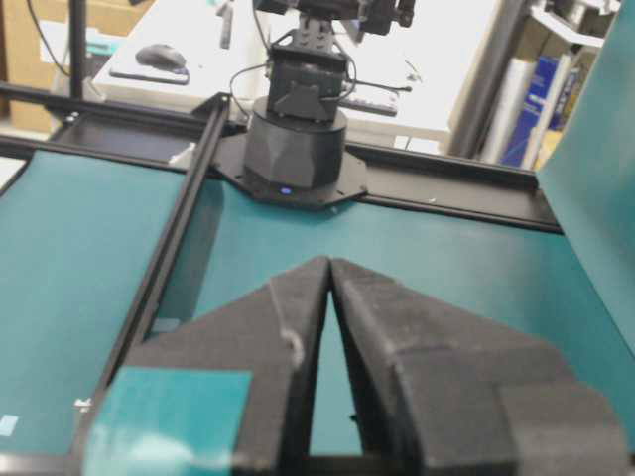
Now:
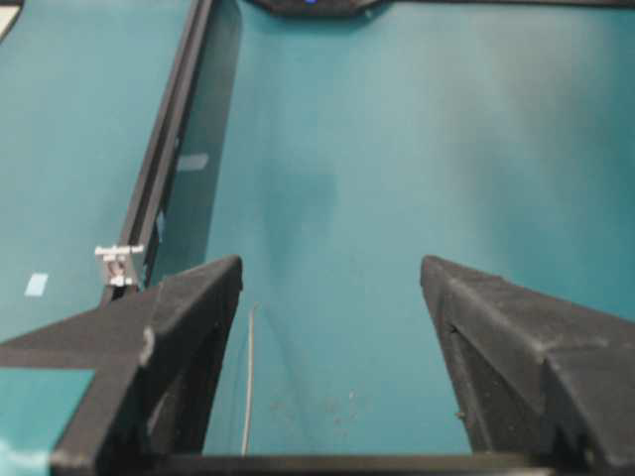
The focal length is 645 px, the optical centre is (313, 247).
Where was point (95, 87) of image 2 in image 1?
[86, 245]
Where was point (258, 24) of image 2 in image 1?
[238, 207]
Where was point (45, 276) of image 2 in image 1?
[15, 418]
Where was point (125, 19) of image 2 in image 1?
[120, 186]
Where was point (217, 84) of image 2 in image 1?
[196, 255]
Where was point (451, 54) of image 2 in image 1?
[401, 252]
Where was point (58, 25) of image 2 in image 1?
[59, 184]
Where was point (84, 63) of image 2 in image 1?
[79, 222]
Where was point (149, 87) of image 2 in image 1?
[134, 251]
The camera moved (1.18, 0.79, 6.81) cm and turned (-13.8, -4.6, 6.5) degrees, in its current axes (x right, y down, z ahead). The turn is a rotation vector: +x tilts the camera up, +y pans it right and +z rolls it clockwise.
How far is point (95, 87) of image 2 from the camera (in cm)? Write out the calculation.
Same point in image 1: (86, 245)
Lens distortion: small
With the camera's turn undone = (86, 245) rotated by (13.8, 4.6, -6.5) degrees = (130, 112)
Disparity in x = 130 − 95 = 35 px
Pixels from centre = 130 − 313 = -183 px
Depth = (focal length × move right − pixels from centre × move ahead) ÷ disparity = (645 × 1.18 − (-183) × 6.81) ÷ 35 = (761.1 − (-1246.23)) ÷ 35 = 2007.33 ÷ 35 = 57.4 cm
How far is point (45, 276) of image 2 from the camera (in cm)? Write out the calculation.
Same point in image 1: (15, 418)
Lens distortion: small
With the camera's turn undone = (15, 418) rotated by (13.8, 4.6, -6.5) degrees = (97, 284)
Disparity in x = 97 − 45 = 52 px
Pixels from centre = 97 − 313 = -216 px
Depth = (focal length × move right − pixels from centre × move ahead) ÷ disparity = (645 × 1.18 − (-216) × 6.81) ÷ 52 = (761.1 − (-1470.96)) ÷ 52 = 2232.06 ÷ 52 = 42.9 cm
